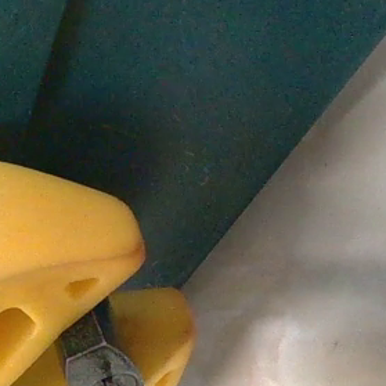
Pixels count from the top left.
Input: Is the small dark grey padlock located at x=105, y=379 nearer the camera than the point at x=170, y=195 is? Answer yes or no.
Output: Yes.
Input: Estimate how far from the lens the point at x=95, y=78 is. Use mm.
Output: 106 millimeters.
Input: Need to know if the point at x=280, y=57 is further from the camera than the point at x=275, y=244. Answer yes or no.
Output: No.
Input: Estimate the true distance between the point at x=275, y=244 and the small dark grey padlock located at x=105, y=379. Use mm.
Output: 66 millimeters.
Input: farther from camera: the point at x=6, y=316 than the point at x=306, y=178? Answer yes or no.
Output: No.
